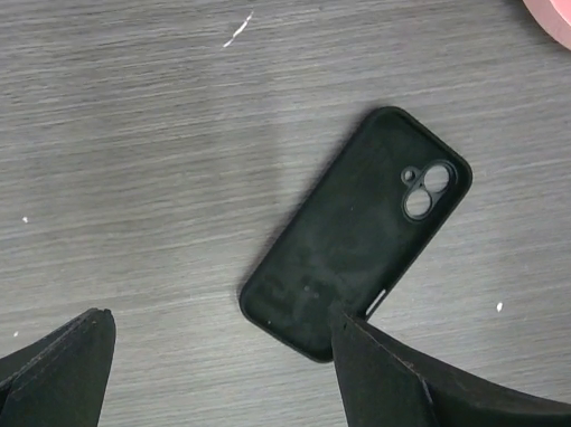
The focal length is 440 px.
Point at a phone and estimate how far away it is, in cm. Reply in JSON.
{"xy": [395, 182], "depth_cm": 26.0}
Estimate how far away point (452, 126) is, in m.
0.26
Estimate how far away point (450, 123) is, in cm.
25.6
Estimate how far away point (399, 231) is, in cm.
26.9
